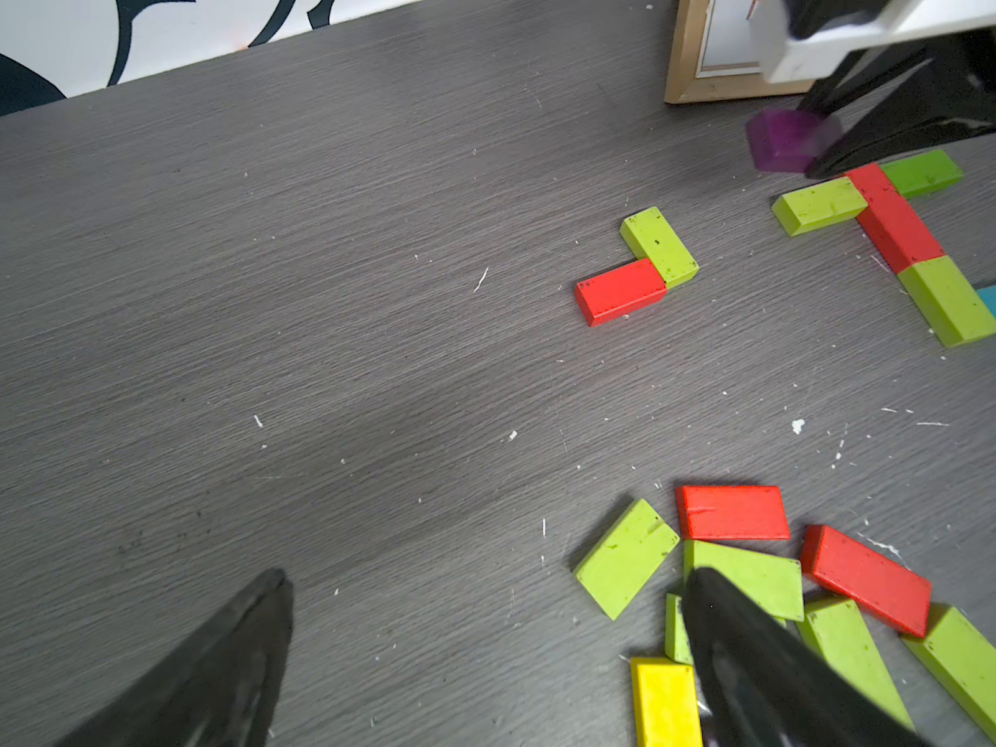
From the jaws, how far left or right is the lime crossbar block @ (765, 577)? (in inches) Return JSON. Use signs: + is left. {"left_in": -6.3}
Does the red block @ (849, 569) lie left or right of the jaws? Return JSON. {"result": "right"}
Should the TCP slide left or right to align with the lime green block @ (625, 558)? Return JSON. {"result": "right"}
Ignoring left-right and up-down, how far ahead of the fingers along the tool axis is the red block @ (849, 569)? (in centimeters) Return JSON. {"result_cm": 9.7}
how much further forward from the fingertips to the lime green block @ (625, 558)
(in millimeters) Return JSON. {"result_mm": 102}
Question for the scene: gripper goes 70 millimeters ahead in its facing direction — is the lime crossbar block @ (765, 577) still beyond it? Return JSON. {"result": true}
